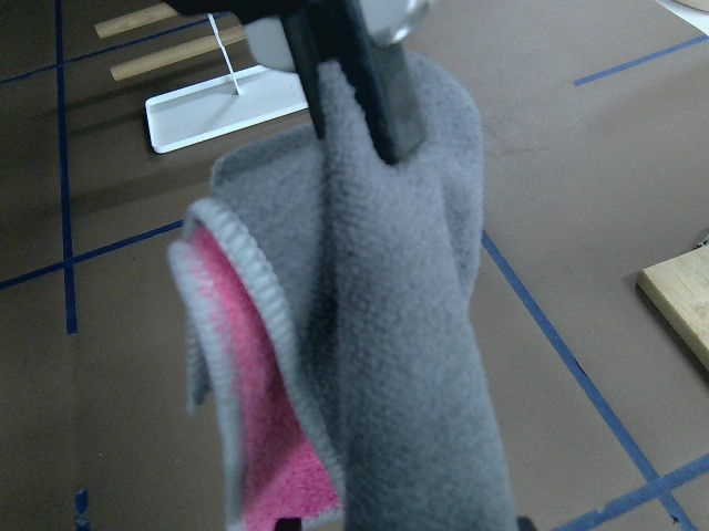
Question: Guess how far pixel [449, 277] is from the lens.
Answer: 4.8 inches

Question: The cloth at [399, 333] — depth?
Answer: 4.5 inches

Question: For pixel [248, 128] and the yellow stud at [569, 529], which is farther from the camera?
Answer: I can't find the yellow stud in this picture.

